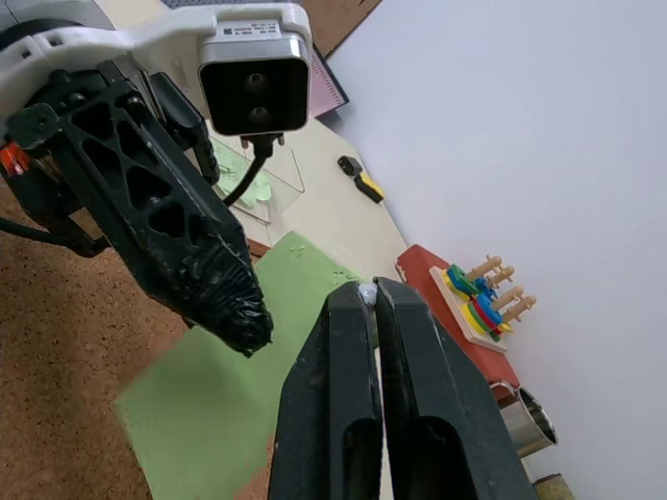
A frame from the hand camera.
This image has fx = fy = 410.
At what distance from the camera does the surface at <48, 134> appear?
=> 10.4 cm.
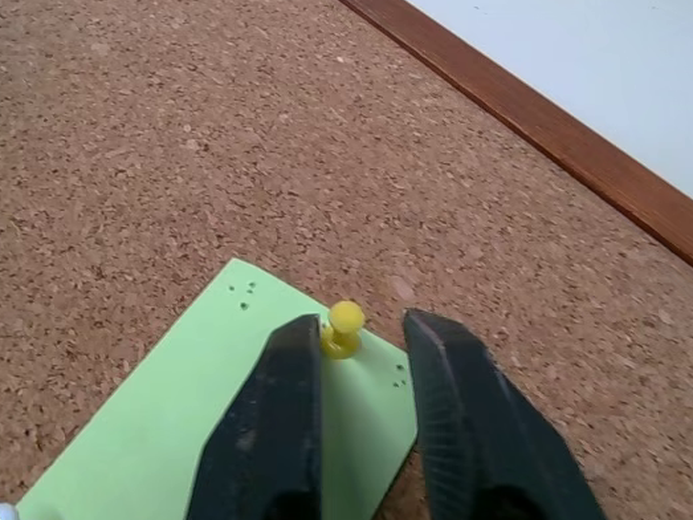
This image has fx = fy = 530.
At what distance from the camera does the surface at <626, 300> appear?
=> 12.2 cm.
